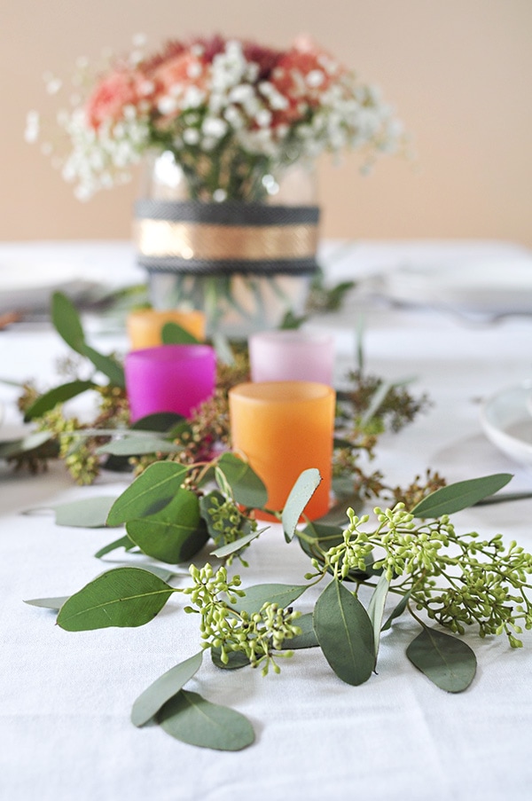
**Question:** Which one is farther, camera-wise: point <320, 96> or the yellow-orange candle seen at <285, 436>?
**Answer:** Point <320, 96>.

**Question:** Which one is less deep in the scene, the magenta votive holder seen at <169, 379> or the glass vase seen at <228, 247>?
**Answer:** The magenta votive holder.

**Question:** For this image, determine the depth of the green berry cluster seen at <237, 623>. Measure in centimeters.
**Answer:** ~54.8 cm.

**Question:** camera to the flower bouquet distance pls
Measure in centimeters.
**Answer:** ~100.4 cm.

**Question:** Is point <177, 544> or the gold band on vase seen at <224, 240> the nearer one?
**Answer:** Point <177, 544>.

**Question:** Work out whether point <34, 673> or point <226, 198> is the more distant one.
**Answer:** Point <226, 198>.

